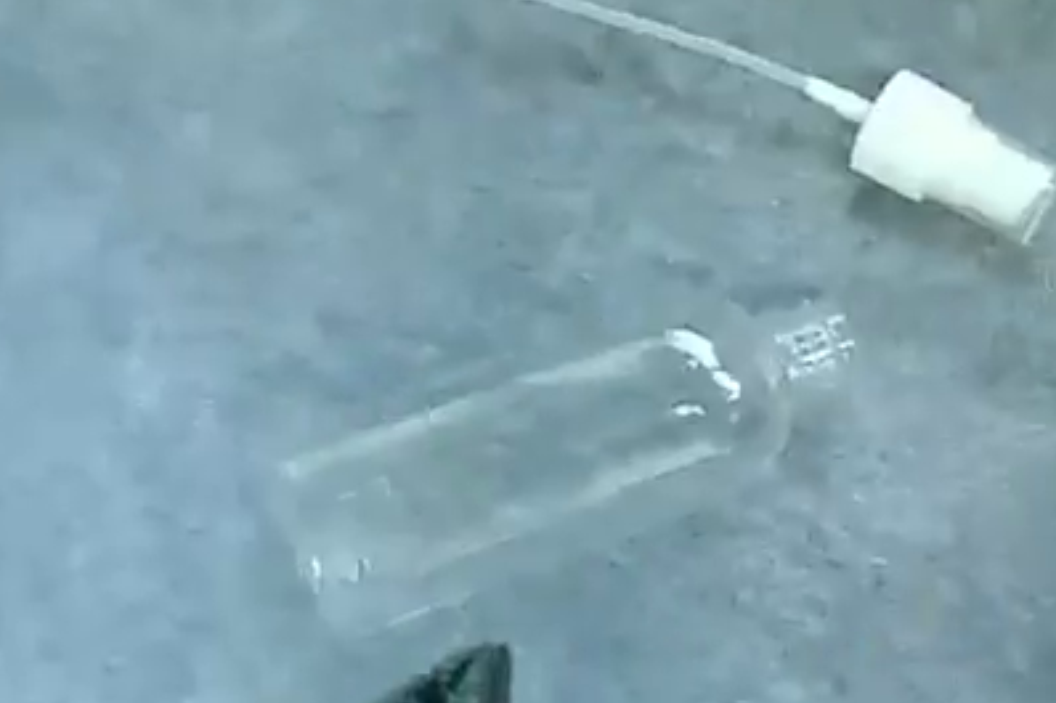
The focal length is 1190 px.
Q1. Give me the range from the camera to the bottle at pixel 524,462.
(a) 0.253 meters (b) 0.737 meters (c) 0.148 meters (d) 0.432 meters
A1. a

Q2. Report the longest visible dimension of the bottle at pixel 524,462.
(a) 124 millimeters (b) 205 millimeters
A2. a

